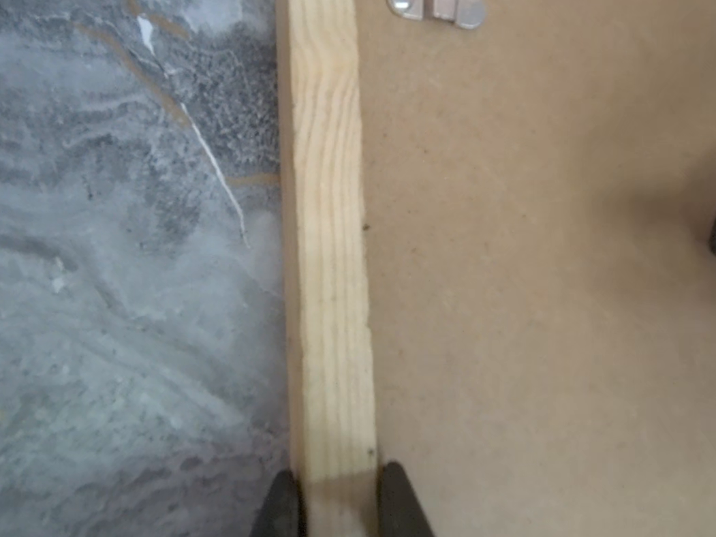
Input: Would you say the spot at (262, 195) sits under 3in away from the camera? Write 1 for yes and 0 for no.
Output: 0
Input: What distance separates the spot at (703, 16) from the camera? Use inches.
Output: The camera is 5.0in from the spot at (703, 16).
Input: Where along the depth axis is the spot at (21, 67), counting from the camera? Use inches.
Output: Maybe 3.6in.
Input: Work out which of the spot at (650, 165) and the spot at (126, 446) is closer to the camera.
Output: The spot at (126, 446).
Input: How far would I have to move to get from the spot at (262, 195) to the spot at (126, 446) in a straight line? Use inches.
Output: ~2.3in
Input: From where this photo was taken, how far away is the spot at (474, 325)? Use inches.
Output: The depth is 4.3in.
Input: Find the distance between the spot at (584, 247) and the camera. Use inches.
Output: It's about 4.6in away.
